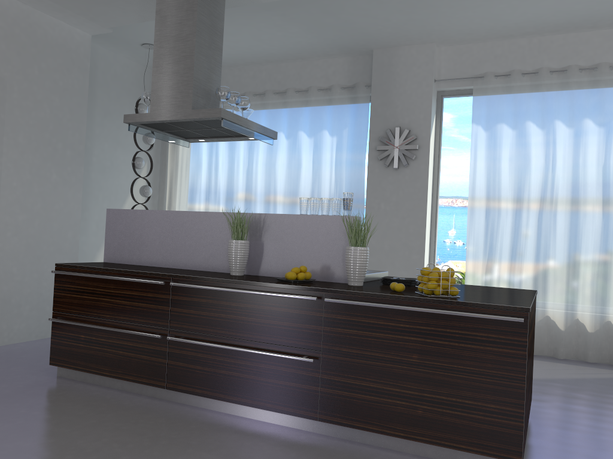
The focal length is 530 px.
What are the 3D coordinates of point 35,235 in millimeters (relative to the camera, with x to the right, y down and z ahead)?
(-2643, 55, 5180)

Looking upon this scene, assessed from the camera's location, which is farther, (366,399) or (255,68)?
(255,68)

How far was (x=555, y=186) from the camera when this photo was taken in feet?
18.7

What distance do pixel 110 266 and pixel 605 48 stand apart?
5.36m

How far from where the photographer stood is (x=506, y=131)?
591 centimetres

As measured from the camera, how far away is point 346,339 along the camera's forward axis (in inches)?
118

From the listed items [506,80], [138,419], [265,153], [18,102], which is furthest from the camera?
[265,153]

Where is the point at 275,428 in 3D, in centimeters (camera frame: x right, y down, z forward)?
(-18, 118, 314)

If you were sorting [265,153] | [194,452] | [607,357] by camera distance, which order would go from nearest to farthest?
[194,452]
[607,357]
[265,153]

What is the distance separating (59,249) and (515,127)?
503 centimetres

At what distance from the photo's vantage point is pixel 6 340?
495 centimetres

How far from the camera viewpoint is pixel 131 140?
24.6ft

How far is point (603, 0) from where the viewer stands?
4960mm

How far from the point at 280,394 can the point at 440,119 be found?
4.37 meters

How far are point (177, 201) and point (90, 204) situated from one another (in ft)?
4.30

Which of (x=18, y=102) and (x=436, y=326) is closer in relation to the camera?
(x=436, y=326)

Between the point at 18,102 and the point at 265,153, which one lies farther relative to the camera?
the point at 265,153

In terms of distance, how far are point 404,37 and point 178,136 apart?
290 centimetres

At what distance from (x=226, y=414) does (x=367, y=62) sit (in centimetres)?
486

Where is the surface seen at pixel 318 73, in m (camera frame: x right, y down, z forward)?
(0.15, -2.05, 6.98)

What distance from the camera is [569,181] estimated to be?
5589 mm

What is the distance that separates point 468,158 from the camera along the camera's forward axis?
20.6ft

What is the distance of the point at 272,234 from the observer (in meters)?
3.75
